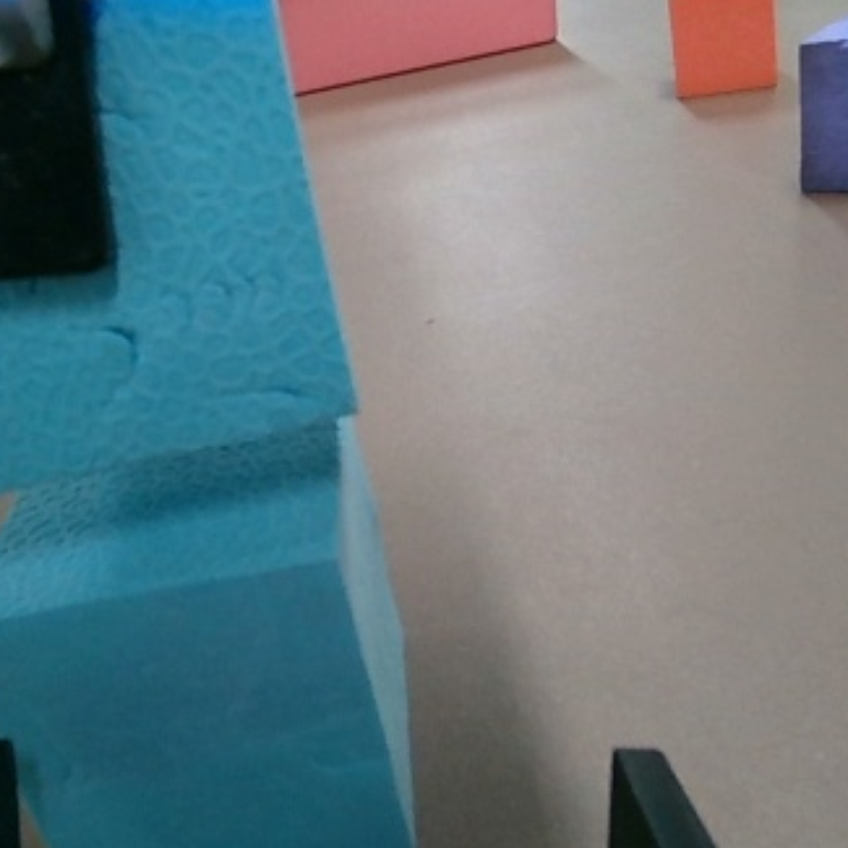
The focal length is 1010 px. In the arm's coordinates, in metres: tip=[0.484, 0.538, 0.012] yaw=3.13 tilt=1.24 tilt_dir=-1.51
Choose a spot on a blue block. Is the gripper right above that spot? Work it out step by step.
Blue block: at (178, 630)
Going straight down, the gripper lands at: (323, 768)
Error right in the image ≈ -0.014 m
Error up in the image ≈ -0.002 m
Image right, in the arm's axes = (cos(yaw), sin(yaw)) = (cos(3.13), sin(3.13)) = (-1.000, 0.012)
Image up, in the arm's axes = (-sin(yaw), cos(yaw)) = (-0.012, -1.000)
Move = error right * image right + error up * image up = -0.014 * (-1.000, 0.012) + (-0.002) * (-0.012, -1.000) = (0.014, 0.002) m
New position = tip + move = (0.484, 0.538) + (0.014, 0.002) = (0.498, 0.540) m
Distance to move = sqrt(0.014^2 + 0.002^2) = 0.014 m
Lined up (within 0.02 m)? 0.014 < 0.02, so yes
